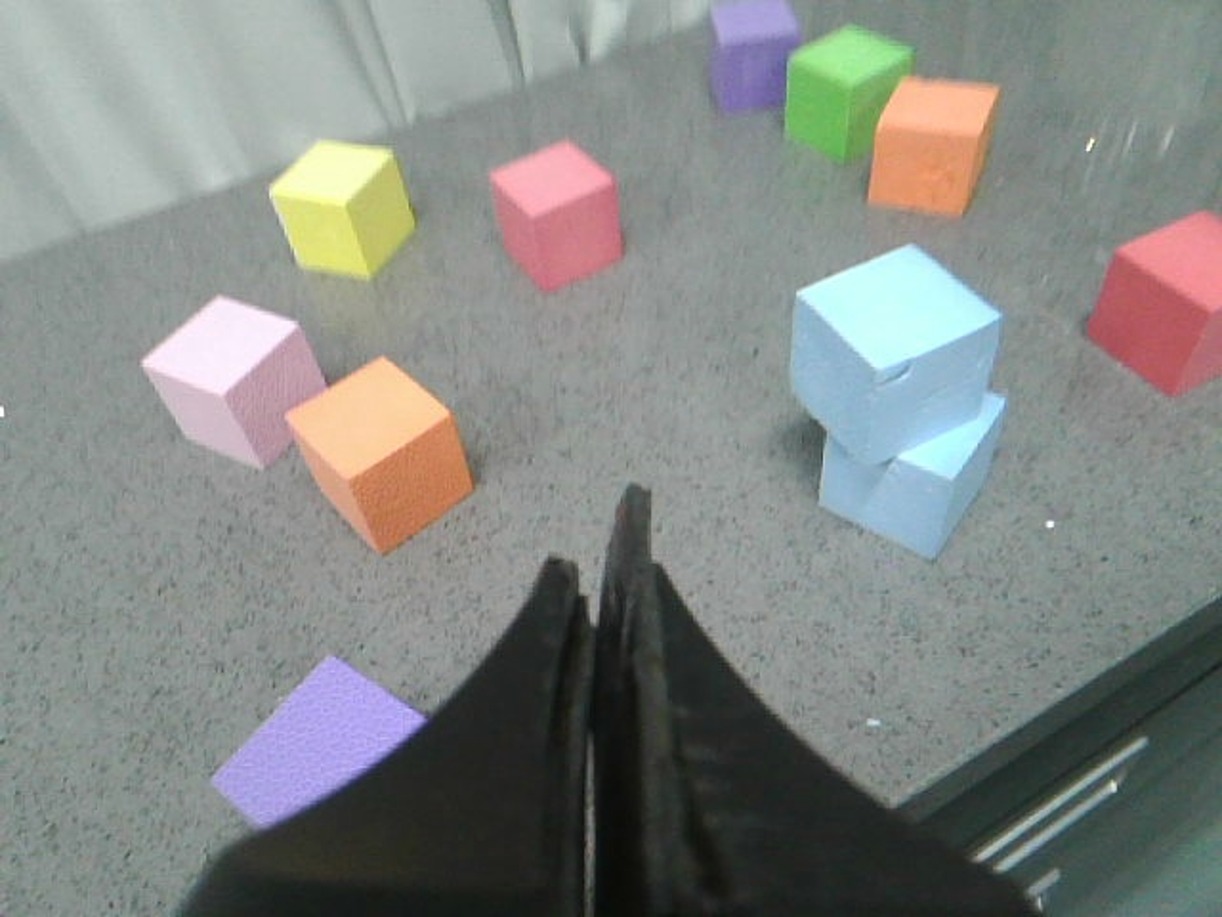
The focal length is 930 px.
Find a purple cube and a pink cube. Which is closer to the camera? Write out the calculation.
Purple cube: at (340, 721), depth ~ 34.9 cm
Pink cube: at (554, 195), depth ~ 58.2 cm
Comparison: 34.9 < 58.2
Closer to the camera: purple cube
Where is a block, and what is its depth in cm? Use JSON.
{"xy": [239, 363], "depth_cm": 49.9}
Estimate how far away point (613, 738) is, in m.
0.100
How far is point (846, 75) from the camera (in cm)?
65.0
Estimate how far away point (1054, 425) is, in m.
0.491
